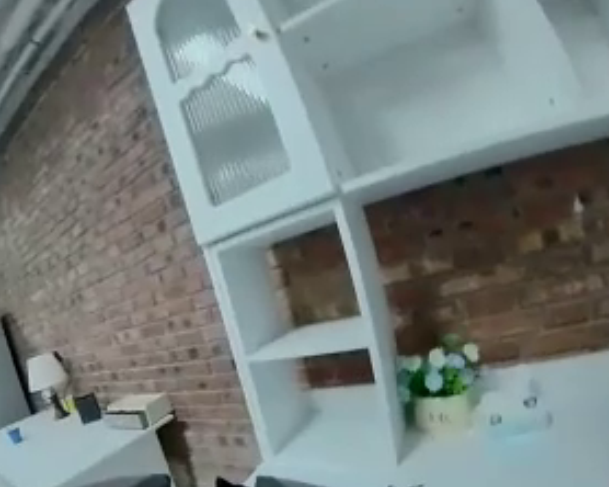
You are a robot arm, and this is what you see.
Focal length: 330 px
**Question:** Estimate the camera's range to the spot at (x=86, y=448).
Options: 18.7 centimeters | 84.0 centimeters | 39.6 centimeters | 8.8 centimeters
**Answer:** 84.0 centimeters

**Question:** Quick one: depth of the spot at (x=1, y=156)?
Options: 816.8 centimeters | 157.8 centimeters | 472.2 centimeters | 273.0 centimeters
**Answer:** 157.8 centimeters

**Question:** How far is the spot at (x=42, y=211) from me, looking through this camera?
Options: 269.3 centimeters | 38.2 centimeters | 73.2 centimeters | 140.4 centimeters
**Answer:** 140.4 centimeters

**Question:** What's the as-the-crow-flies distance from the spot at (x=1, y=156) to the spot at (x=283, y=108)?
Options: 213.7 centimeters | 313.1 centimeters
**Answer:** 213.7 centimeters

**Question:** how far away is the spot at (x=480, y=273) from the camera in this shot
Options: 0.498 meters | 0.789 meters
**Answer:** 0.789 meters

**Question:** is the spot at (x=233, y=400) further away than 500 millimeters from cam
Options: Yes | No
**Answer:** Yes

